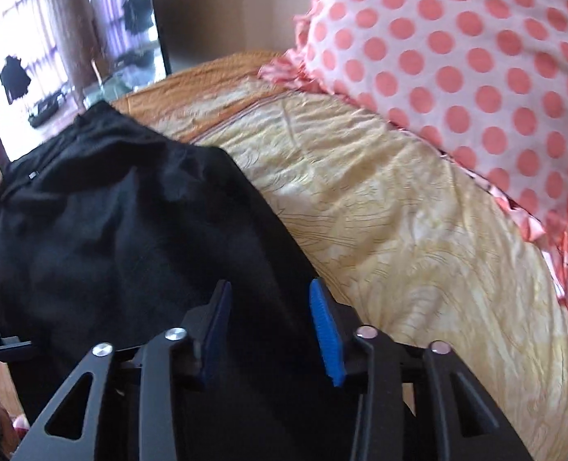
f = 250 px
- deeper of pixel 381,273 and pixel 350,107: pixel 350,107
- est. distance pixel 107,223 to the yellow patterned bedspread at pixel 395,222 (metres): 0.213
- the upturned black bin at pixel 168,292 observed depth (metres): No upturned black bin visible.
- pixel 377,43 z distance from camera (metres): 0.212
